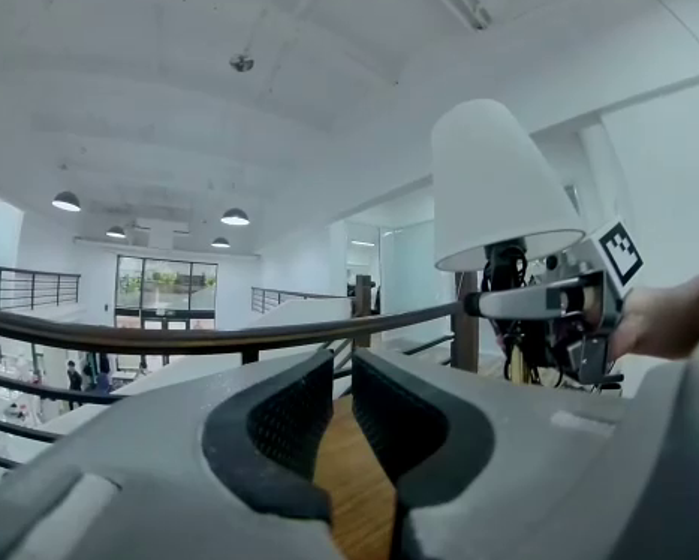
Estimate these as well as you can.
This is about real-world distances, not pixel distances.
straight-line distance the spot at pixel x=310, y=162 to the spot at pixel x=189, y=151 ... 239.4 centimeters.
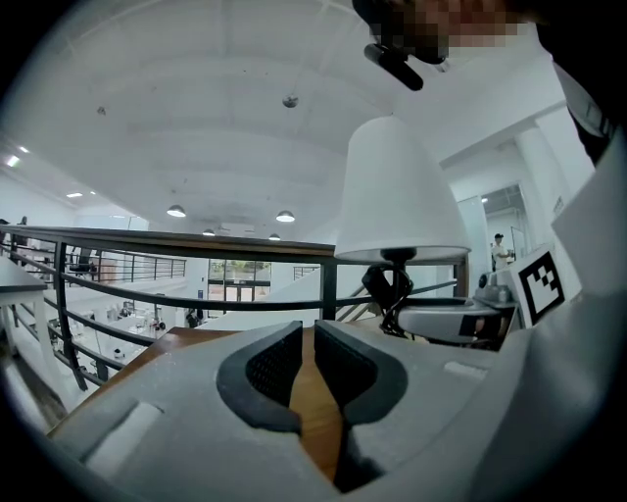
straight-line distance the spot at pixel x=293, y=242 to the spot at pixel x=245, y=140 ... 363.0 centimeters.
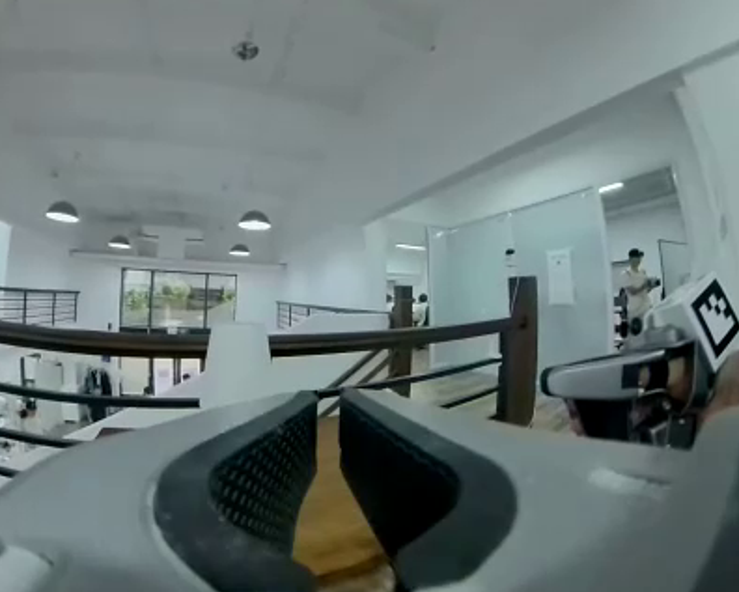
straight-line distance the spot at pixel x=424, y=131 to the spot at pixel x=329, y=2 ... 152.9 centimeters.
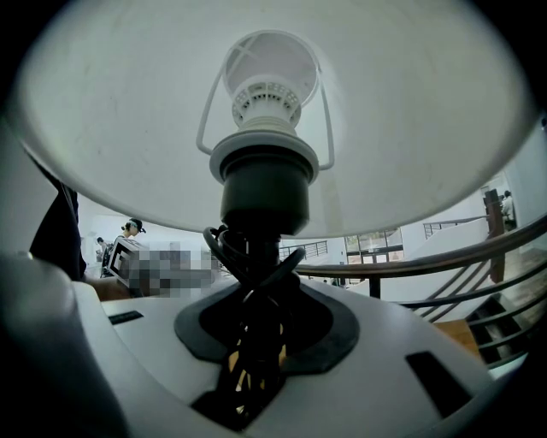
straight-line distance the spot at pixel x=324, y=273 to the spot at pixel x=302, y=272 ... 17.9 centimeters.
